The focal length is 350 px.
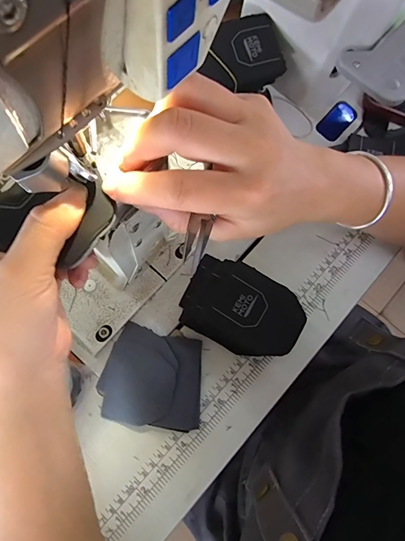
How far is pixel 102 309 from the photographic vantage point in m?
0.343

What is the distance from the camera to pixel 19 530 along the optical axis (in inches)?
7.62

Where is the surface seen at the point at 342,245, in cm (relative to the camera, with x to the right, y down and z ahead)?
(14.8, -2.6, 37.2)

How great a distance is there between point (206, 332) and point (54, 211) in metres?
0.196

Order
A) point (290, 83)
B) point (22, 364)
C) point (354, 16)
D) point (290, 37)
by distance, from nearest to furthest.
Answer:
point (22, 364)
point (354, 16)
point (290, 37)
point (290, 83)

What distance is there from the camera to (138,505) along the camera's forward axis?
0.312 m

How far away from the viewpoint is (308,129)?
40.7 centimetres

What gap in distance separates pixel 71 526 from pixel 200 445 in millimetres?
131

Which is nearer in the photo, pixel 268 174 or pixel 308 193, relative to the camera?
pixel 268 174

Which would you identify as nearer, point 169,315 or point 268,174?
point 268,174

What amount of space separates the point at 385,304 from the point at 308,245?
0.828 m

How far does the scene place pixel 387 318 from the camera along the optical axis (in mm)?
1070

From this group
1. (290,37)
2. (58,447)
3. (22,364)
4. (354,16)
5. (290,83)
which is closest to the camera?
(22,364)

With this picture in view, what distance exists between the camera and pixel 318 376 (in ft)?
1.551

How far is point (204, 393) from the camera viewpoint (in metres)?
0.337

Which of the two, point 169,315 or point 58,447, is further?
point 169,315

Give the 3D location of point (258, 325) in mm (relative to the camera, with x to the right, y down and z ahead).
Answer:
(50, 49, 311)

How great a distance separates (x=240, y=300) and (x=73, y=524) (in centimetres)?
19.9

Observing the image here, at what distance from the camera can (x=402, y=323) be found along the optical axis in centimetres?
105.3

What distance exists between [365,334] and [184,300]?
0.190 m

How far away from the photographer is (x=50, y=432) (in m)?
0.200

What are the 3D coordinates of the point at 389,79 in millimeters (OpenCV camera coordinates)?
(166, -170, 313)

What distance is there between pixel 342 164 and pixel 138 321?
231mm
